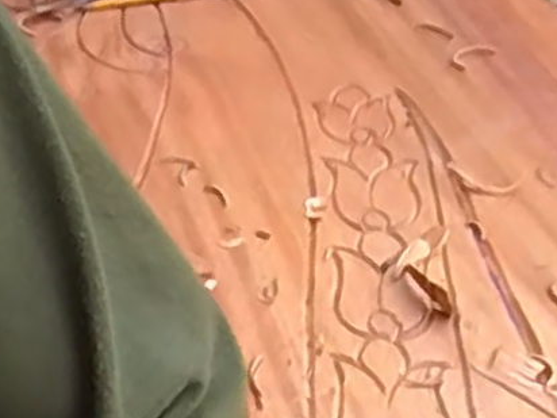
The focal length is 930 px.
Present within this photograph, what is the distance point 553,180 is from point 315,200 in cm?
16.9

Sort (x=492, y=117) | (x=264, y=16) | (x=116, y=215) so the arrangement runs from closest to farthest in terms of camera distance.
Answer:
(x=116, y=215), (x=492, y=117), (x=264, y=16)

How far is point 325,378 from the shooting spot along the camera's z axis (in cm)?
53.3

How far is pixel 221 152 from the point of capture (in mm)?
672

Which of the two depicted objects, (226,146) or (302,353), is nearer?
(302,353)

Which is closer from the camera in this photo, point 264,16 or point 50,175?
point 50,175

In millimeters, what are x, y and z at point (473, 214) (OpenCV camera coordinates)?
(130, 4, 646)

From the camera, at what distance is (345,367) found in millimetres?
540

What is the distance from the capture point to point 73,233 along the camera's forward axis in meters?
0.296

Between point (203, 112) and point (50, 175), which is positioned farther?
point (203, 112)

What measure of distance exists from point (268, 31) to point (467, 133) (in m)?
0.193

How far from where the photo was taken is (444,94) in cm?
74.2

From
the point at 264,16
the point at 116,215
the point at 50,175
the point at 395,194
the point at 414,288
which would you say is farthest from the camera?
the point at 264,16

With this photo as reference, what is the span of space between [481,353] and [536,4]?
0.409m

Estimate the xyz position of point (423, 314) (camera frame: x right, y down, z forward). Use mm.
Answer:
(87, 64, 577)

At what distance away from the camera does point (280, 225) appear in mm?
618

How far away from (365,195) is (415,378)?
0.507ft

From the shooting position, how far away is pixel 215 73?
0.742 m

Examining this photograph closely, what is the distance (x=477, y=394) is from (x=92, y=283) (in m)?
0.301

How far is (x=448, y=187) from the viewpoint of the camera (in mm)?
665

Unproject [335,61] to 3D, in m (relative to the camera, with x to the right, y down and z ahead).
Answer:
(0.046, -0.119, 0.762)

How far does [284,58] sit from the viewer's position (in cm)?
76.7

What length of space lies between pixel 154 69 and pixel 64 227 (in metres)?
0.462
